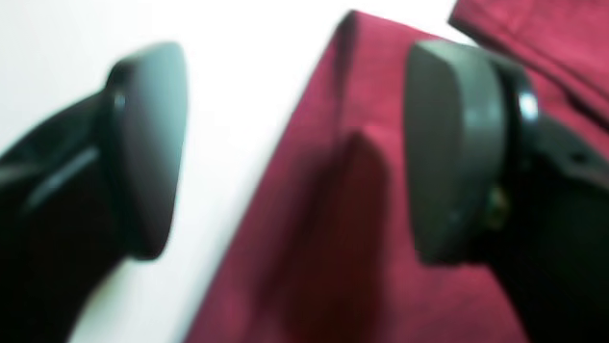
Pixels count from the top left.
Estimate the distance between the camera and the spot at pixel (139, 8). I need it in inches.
6.0 in
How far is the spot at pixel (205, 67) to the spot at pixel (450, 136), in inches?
3.4 in
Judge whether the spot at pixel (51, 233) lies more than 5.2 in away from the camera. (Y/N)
N
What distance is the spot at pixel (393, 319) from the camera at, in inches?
5.7 in
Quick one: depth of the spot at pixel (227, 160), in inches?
5.8 in
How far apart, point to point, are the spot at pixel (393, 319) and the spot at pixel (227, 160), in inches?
2.4 in
